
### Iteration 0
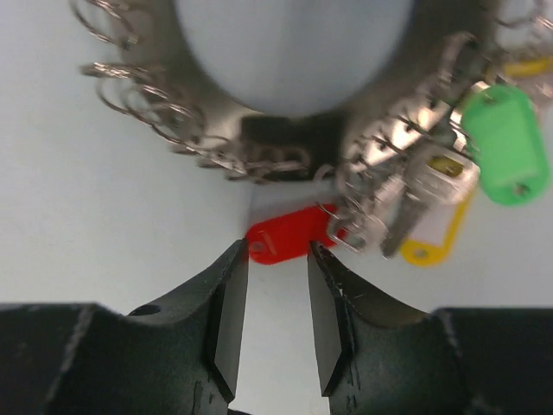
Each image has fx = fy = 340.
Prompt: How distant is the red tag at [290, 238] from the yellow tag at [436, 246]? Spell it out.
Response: seven centimetres

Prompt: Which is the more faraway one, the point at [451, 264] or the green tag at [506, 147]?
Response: the point at [451, 264]

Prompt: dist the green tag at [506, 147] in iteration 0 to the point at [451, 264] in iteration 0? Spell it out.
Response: six centimetres


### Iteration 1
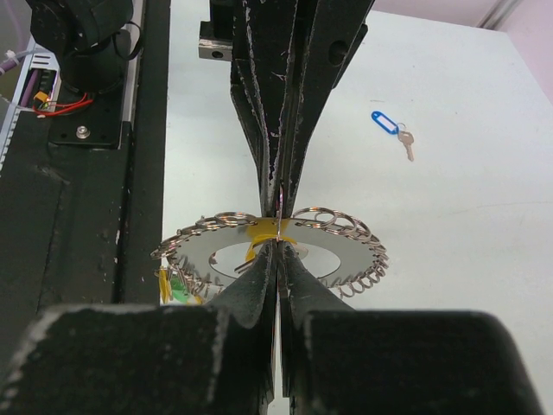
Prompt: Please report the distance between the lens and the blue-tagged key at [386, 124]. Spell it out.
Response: fifty-one centimetres

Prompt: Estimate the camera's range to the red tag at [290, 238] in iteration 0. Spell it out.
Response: fifteen centimetres

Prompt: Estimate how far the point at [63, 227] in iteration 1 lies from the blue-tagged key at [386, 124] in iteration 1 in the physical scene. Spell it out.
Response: forty-four centimetres

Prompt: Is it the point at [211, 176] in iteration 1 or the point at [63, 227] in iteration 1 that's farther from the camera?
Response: the point at [211, 176] in iteration 1

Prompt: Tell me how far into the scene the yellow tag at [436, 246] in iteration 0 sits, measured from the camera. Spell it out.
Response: fifteen centimetres

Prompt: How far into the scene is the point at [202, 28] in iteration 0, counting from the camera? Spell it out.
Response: thirteen centimetres

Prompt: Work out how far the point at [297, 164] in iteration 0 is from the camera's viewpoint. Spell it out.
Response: fourteen centimetres

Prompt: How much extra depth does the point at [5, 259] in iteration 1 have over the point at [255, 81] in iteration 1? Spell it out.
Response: sixteen centimetres

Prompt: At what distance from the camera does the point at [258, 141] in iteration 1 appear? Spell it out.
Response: seventeen centimetres

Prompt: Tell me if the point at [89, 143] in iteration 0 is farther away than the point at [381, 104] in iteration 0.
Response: yes

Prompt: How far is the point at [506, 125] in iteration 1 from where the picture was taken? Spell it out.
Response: fifty-eight centimetres

